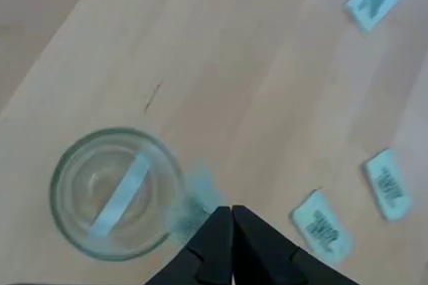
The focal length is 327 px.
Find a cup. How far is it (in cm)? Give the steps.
Pixel: (72, 217)
Endpoints: (117, 128), (117, 261)
Size in the image = 261 − 128 = 133 px
Actual size ≈ 8.9 cm
Distance from the camera = focal length × actual size ÷ size in the image = 327 × 8.9 ÷ 133 = 21.9 cm
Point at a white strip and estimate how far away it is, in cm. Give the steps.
Pixel: (118, 195)
Endpoints: (96, 237), (148, 154)
Size in the image = √((148 − 96)² + (237 − 154)²) = 98 px
Actual size ≈ 6.5 cm
Distance from the camera = focal length × actual size ÷ size in the image = 327 × 6.5 ÷ 98 = 21.7 cm
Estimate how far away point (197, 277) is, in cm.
6.1
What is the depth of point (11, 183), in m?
0.198
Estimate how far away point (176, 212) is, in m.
0.232
